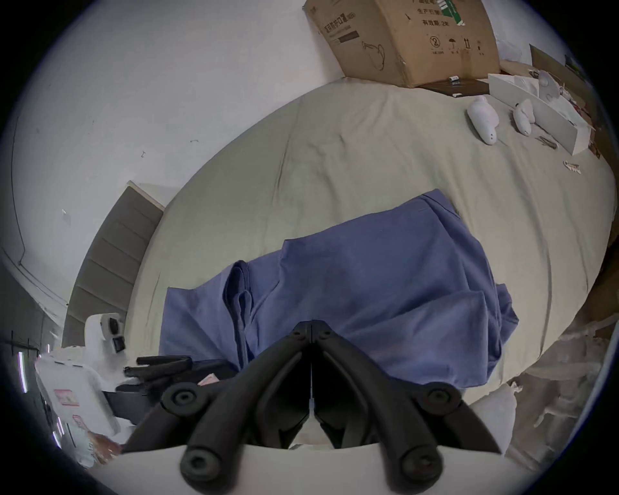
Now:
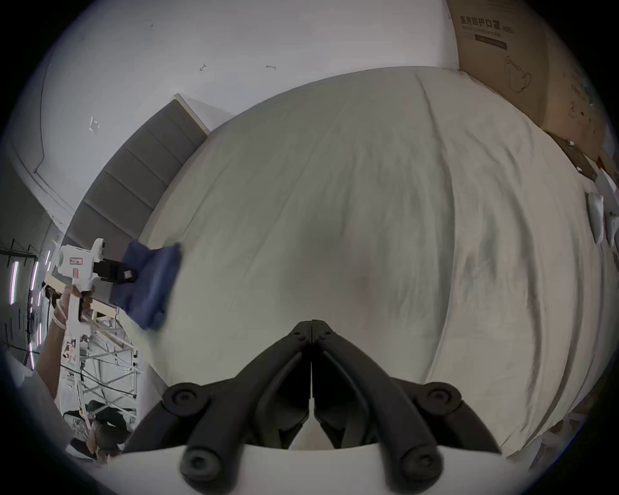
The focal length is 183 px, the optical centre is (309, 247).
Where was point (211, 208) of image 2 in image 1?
[167, 269]
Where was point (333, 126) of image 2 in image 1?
[227, 186]
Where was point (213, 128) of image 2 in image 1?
[166, 204]
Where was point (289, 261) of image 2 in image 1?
[198, 283]
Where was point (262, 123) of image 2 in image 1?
[194, 195]
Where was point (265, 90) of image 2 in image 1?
[197, 161]
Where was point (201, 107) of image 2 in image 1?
[152, 188]
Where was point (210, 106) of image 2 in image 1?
[159, 185]
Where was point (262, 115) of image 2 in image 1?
[195, 186]
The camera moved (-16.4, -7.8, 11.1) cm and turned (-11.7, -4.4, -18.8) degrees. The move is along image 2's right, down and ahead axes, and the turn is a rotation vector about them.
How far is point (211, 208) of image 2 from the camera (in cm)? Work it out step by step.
Same point in image 1: (167, 269)
Lens distortion: too large to triangulate
Depth by eye: about 34.4 cm
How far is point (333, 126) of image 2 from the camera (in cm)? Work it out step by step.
Same point in image 1: (227, 186)
Lens distortion: too large to triangulate
Depth by eye: about 32.0 cm
